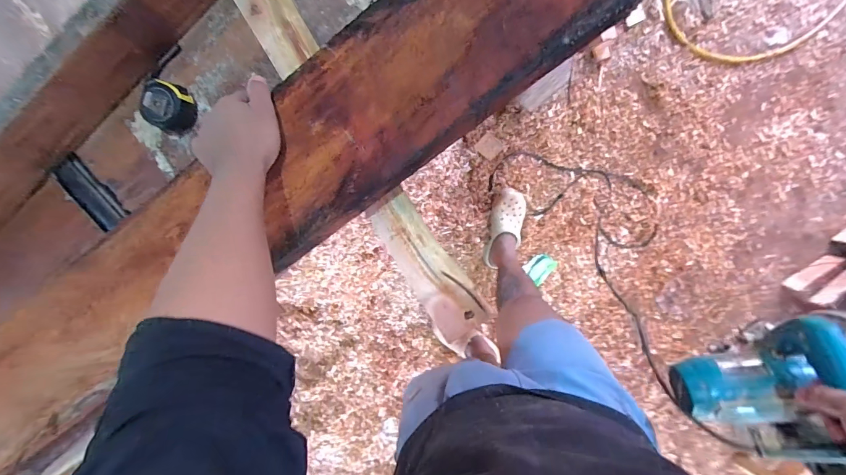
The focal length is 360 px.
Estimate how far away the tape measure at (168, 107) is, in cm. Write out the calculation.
Edge pixels: (140, 99), (198, 116)
True size ≈ 9.0 cm
Size in pixels = √((198 - 140)² + (116 - 99)²) = 60 px
Distance from the camera = focal length × true size / size in pixels = 360 × 9.0 / 60 = 54.0 cm
